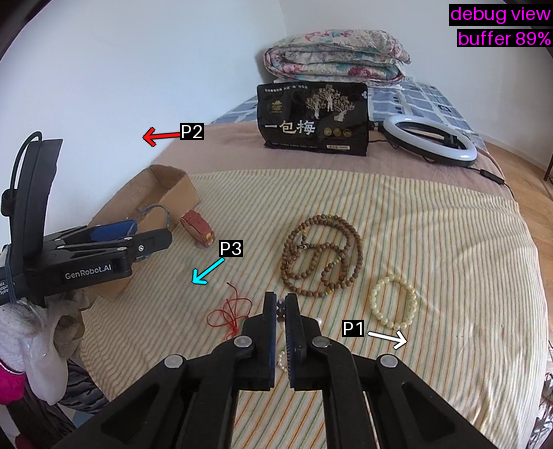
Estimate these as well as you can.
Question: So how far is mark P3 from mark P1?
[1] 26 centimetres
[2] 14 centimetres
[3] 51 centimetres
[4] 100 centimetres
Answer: 1

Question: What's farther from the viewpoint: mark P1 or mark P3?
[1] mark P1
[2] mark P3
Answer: 2

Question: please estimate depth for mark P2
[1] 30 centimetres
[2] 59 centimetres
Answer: 2

